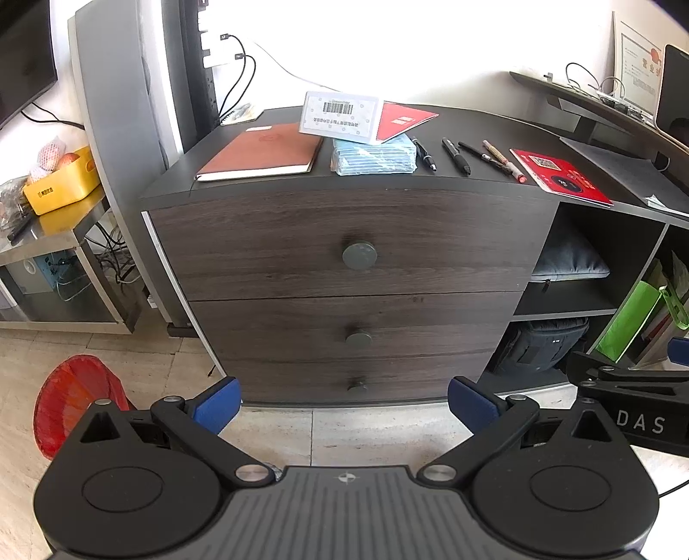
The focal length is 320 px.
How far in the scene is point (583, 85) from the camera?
50.0 centimetres

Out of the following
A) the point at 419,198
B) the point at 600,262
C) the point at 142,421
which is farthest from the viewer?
the point at 600,262

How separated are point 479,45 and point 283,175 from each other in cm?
62.4

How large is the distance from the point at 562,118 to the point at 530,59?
19.8 cm

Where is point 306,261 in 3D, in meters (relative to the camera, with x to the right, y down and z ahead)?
(-0.057, -0.056, 0.425)

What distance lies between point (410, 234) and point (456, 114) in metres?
0.405

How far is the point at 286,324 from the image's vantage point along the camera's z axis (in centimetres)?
51.9

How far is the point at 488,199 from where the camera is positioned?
0.361 m

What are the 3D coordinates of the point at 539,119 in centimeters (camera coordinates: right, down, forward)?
(51.2, -49.5, 64.4)

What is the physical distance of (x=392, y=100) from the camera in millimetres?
643

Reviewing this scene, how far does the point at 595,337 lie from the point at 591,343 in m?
0.022

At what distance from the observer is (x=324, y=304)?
48.8cm

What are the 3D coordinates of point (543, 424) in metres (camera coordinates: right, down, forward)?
(0.059, 0.037, 0.080)

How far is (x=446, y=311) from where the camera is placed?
1.692 feet

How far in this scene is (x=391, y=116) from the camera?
14.66 inches

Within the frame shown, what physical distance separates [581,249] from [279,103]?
0.777 meters

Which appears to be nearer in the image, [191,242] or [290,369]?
[191,242]

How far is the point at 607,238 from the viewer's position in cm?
56.5

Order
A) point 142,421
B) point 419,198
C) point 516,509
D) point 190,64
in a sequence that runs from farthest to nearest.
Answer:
1. point 190,64
2. point 419,198
3. point 142,421
4. point 516,509

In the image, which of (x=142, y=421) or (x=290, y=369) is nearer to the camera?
(x=142, y=421)

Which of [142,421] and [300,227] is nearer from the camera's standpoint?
[142,421]

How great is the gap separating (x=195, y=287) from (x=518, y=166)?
0.511 metres

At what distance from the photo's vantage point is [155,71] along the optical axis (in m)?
0.391
